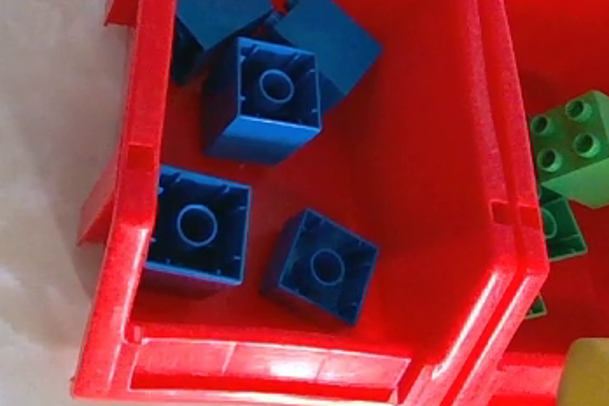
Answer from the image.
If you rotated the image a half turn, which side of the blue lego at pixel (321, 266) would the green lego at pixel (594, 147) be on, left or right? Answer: left
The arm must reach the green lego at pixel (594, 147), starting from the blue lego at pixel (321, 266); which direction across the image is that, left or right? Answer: right
